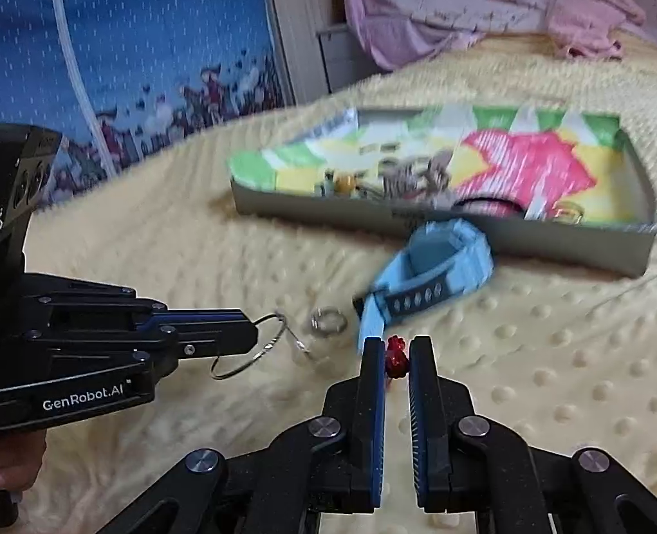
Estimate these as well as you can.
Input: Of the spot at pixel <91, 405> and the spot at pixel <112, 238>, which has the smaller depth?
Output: Out of the spot at pixel <91, 405> and the spot at pixel <112, 238>, closest to the camera is the spot at pixel <91, 405>.
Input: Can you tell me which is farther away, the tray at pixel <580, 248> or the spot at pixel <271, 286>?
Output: Between the tray at pixel <580, 248> and the spot at pixel <271, 286>, the greater distance from the camera belongs to the spot at pixel <271, 286>.
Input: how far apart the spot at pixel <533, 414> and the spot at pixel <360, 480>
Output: From the spot at pixel <533, 414> to the spot at pixel <360, 480> it is 4.7 inches.
